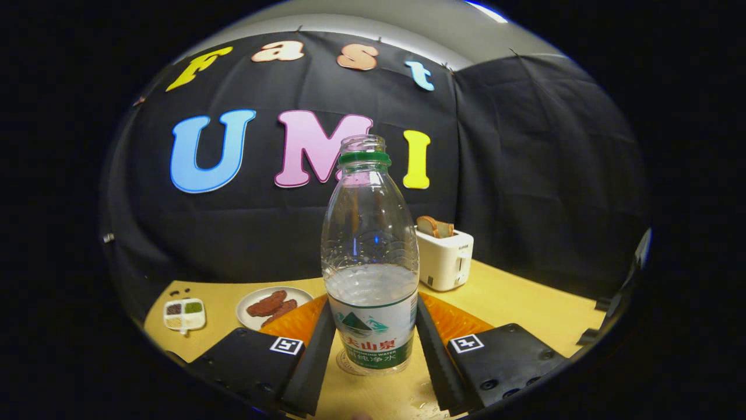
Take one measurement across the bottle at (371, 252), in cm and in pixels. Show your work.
True size ≈ 5.8 cm
Opposite edges: (321, 255), (417, 250)
Size in pixels = √((417 − 321)² + (255 − 250)²) = 96 px
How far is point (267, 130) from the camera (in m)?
0.479
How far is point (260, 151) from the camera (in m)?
0.479
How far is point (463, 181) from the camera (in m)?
1.001
